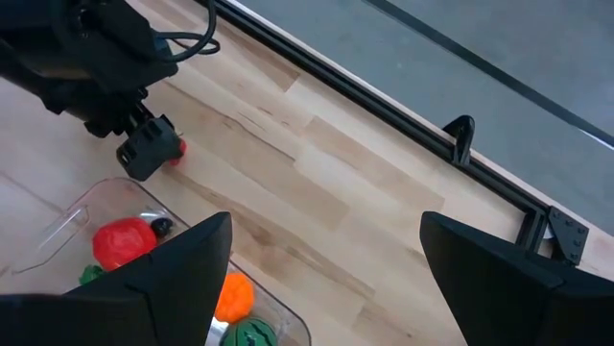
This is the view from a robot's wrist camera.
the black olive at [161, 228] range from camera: 37.2 cm.
